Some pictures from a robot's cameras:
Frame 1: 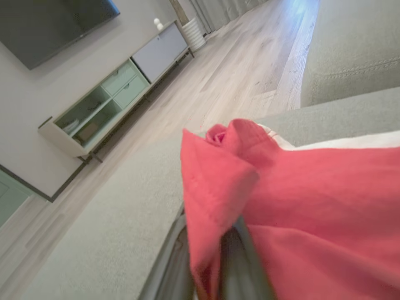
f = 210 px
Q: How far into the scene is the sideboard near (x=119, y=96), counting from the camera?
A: 7 feet
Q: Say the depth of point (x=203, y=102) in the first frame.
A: 5 feet
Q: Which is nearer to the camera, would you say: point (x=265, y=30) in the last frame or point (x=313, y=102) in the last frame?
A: point (x=313, y=102) in the last frame
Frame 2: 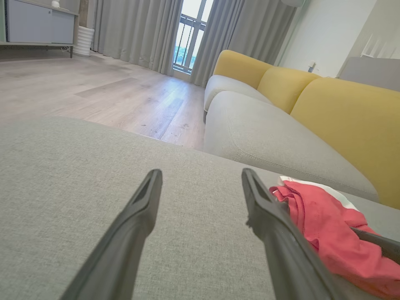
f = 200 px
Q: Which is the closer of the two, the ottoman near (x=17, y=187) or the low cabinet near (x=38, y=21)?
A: the ottoman
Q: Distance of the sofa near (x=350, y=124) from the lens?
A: 3 feet
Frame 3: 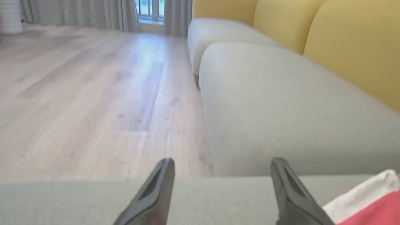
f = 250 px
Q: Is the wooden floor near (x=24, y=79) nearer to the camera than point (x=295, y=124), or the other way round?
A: point (x=295, y=124)
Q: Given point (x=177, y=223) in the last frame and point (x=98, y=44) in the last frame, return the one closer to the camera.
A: point (x=177, y=223) in the last frame
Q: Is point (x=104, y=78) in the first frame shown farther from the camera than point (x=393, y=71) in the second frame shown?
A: yes
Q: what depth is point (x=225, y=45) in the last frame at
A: 4 feet
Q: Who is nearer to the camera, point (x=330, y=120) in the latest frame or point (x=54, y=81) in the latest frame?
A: point (x=330, y=120) in the latest frame
